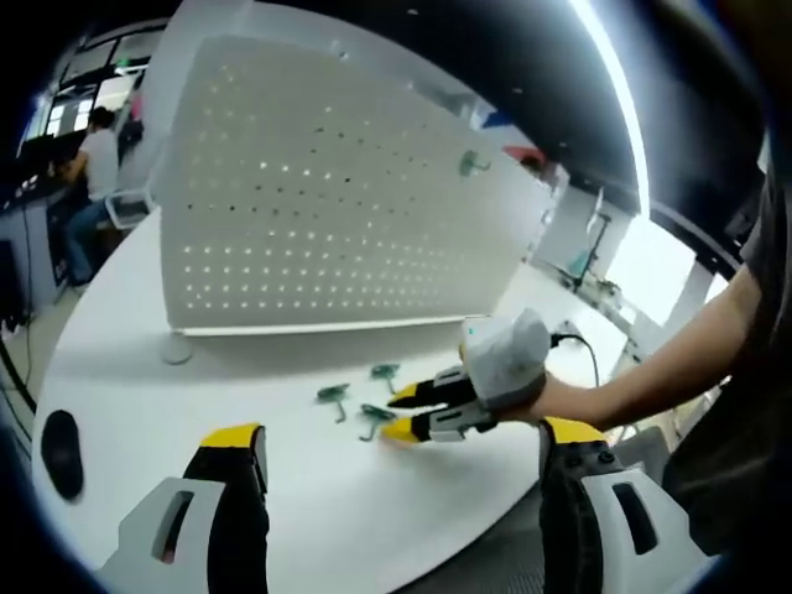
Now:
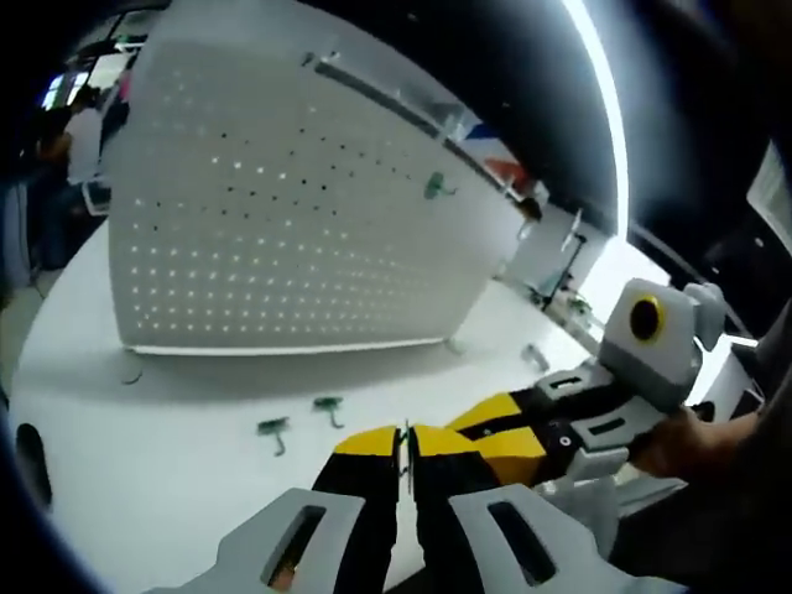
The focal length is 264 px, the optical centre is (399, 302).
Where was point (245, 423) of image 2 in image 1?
[305, 393]
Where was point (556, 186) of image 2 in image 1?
[575, 168]
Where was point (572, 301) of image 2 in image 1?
[601, 282]
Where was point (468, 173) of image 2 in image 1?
[497, 151]
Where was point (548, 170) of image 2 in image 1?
[566, 152]
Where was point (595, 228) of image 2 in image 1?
[618, 207]
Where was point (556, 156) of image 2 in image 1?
[572, 138]
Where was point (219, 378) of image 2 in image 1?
[274, 353]
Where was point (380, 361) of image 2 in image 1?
[428, 335]
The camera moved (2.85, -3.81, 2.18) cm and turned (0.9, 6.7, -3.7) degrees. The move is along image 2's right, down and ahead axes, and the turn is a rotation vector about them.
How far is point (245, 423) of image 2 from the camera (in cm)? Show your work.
In image 1: (305, 393)
Lens distortion: too large to triangulate
Estimated depth ≈ 25.0 cm
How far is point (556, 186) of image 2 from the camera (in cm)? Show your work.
In image 1: (575, 168)
Lens distortion: too large to triangulate
Estimated depth ≈ 403.6 cm
